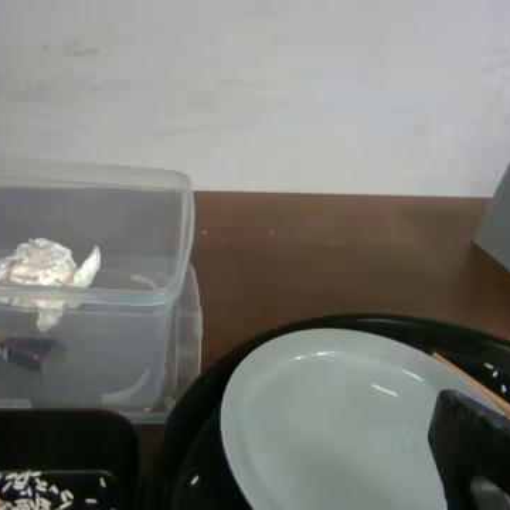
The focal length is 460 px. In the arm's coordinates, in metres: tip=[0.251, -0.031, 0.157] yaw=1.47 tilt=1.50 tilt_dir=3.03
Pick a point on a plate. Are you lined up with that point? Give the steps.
Plate: at (333, 388)
Going straight down, the gripper lands: below the picture
Gap right in the picture ≈ 0.103 m
Gap up in the picture ≈ 0.170 m
Picture right, in the arm's axes = (cos(yaw), sin(yaw)) = (cos(1.47), sin(1.47)) = (0.101, 0.995)
Picture up, in the arm's axes = (-sin(yaw), cos(yaw)) = (-0.995, 0.101)
Move = gap right * picture right + gap up * picture up = 0.103 * (0.101, 0.995) + 0.170 * (-0.995, 0.101) = (-0.159, 0.120) m
New position = tip + move = (0.251, -0.031) + (-0.159, 0.120) = (0.092, 0.089) m
Distance to move = sqrt((-0.159)^2 + 0.120^2) = 0.199 m
Lined up (within 0.02 m)? 0.199 >= 0.02, so no
